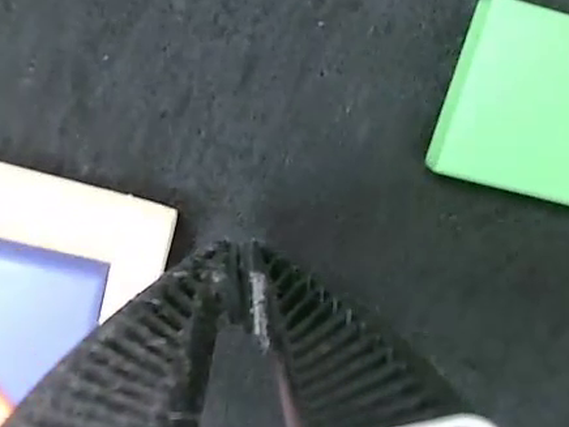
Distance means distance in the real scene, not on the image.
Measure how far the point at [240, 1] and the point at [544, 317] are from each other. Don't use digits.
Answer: four inches
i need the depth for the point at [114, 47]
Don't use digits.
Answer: five inches
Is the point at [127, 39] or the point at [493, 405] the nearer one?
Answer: the point at [127, 39]
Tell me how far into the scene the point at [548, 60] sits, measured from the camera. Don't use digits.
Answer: five inches
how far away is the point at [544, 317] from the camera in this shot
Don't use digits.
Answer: six inches
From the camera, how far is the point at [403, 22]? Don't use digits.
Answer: five inches
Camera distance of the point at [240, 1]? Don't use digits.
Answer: five inches
